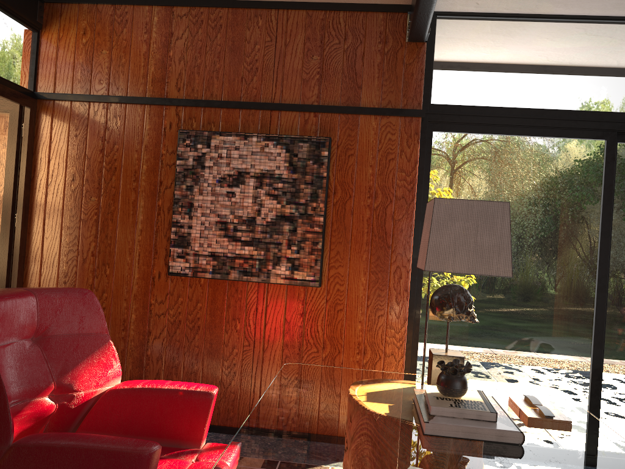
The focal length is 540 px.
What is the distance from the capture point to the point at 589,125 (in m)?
3.10

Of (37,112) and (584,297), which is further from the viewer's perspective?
(37,112)

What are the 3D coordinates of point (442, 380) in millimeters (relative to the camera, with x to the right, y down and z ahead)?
(416, 467, 1736)

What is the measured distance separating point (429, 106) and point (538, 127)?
63 cm

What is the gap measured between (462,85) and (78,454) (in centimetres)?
277

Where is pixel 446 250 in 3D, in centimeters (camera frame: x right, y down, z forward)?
(49, 6, 199)

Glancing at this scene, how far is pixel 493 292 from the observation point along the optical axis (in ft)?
10.3

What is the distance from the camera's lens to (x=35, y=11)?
10.8 ft

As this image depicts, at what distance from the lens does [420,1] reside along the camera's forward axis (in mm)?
2624

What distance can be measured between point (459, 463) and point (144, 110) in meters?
2.73

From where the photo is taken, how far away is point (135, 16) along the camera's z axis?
3318 mm

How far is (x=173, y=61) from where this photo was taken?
10.8ft

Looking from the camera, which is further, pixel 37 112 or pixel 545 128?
pixel 37 112

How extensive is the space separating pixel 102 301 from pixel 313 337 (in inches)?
51.4

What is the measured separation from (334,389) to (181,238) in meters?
1.57

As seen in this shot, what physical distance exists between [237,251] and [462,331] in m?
1.39

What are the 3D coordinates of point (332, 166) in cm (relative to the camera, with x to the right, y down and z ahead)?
(12, -40, 318)

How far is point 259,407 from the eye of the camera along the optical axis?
5.63 feet

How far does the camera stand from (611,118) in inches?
121

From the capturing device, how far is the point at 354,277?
3.15 m

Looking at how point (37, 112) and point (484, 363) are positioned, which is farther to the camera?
point (37, 112)
